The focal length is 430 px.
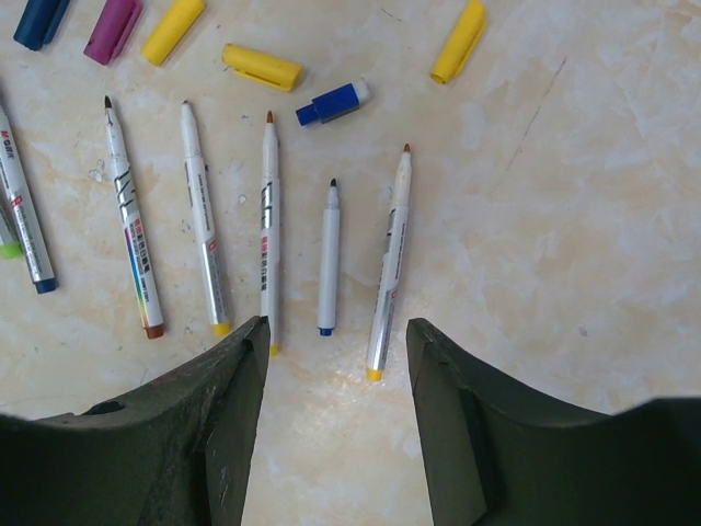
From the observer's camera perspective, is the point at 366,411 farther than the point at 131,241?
Yes

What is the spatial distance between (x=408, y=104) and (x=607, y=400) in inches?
8.26

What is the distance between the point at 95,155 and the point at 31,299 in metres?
0.09

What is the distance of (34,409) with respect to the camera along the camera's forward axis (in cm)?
25.8

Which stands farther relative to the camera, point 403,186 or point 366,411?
point 366,411

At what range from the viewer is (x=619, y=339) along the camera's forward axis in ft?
0.82

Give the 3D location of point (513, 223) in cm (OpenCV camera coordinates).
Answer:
(9.2, -2.5, 24.2)

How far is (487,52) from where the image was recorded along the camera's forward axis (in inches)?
9.10

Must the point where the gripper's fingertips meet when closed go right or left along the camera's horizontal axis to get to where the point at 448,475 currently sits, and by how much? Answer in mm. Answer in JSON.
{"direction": "right", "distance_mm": 25}

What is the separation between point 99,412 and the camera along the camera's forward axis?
0.07m

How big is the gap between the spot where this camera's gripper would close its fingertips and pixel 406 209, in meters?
0.11

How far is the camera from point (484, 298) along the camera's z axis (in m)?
0.25

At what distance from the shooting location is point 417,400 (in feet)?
0.43

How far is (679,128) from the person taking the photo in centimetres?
23.6

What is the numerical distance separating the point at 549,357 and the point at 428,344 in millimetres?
170

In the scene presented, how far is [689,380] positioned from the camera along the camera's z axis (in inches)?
9.97

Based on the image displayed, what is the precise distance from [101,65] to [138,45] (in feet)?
0.08

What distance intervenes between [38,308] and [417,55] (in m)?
0.26

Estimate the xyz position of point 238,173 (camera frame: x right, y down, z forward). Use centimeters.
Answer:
(-6.3, -5.2, 24.0)

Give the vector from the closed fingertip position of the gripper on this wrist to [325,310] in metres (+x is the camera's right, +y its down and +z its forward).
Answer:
(-0.010, 0.004, 0.092)

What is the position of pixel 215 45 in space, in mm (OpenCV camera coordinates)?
(-74, -120, 232)

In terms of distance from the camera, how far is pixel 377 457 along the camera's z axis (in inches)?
10.24

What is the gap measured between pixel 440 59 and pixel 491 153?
0.187ft

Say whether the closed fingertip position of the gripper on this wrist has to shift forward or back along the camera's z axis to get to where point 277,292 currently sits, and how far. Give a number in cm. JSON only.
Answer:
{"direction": "forward", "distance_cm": 9.2}
